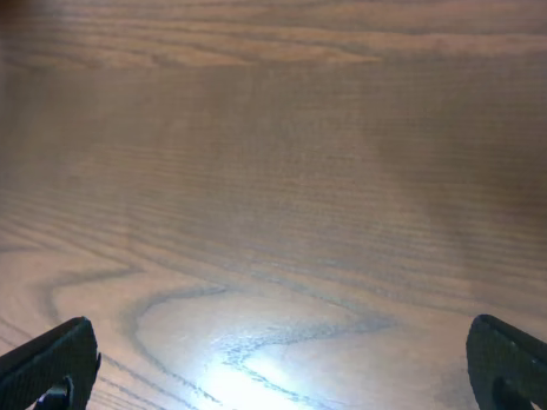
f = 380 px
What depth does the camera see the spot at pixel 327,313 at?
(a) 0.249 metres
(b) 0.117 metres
(a) 0.249 metres

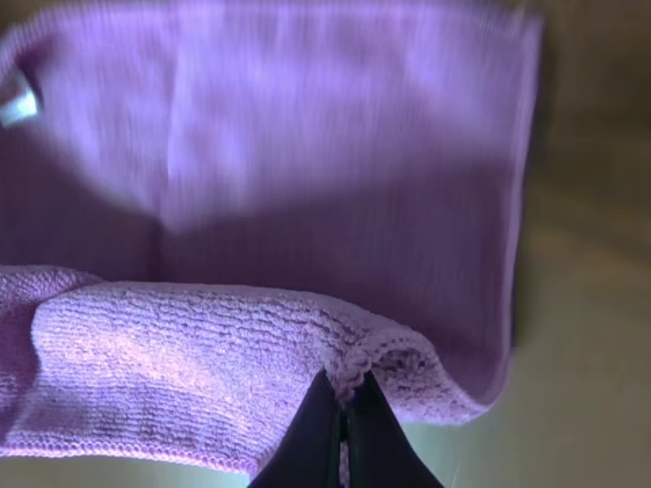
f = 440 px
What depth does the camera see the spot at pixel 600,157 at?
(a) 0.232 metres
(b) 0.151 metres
(b) 0.151 metres

